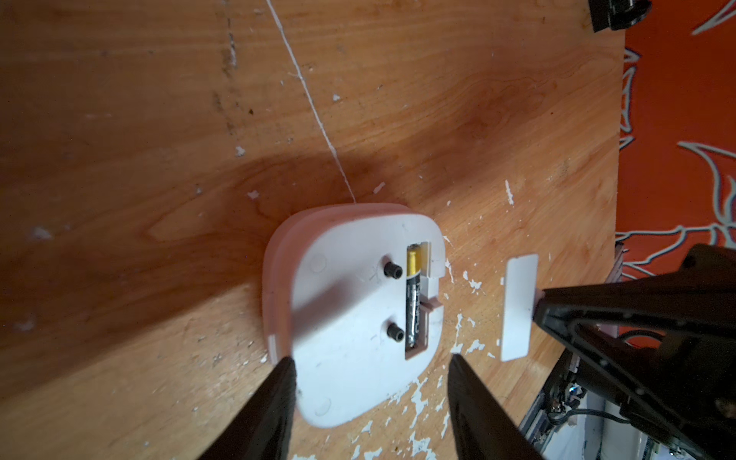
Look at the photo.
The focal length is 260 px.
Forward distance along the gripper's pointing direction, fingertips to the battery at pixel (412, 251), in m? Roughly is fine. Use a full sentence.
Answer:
Along where the gripper points, the separation between its tips and the battery at pixel (412, 251) is 0.05 meters.
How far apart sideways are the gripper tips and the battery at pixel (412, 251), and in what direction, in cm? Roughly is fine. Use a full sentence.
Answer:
The off-center distance of the battery at pixel (412, 251) from the gripper centerline is 2 centimeters right.
